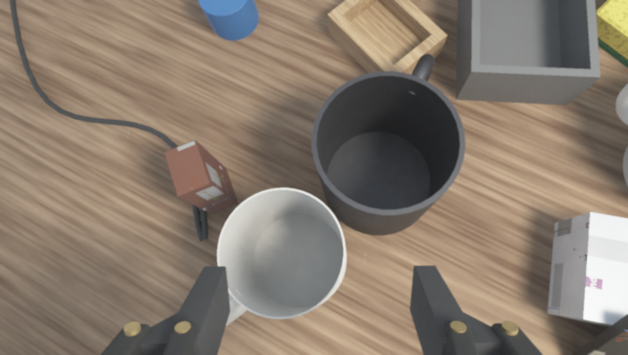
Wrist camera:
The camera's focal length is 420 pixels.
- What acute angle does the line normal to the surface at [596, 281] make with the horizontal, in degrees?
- 90°.
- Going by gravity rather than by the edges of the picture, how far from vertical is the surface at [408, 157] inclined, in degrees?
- 90°.
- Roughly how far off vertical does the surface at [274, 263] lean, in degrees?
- 90°.
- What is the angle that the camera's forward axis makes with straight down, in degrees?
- 15°.
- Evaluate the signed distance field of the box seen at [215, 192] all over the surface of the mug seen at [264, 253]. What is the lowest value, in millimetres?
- 31 millimeters.
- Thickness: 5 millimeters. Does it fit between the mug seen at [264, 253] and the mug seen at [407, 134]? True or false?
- True.
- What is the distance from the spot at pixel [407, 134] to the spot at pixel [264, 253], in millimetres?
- 143 millimeters.
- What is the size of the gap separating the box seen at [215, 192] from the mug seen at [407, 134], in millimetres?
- 70 millimeters.
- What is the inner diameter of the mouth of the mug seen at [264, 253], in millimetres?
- 71 millimeters.
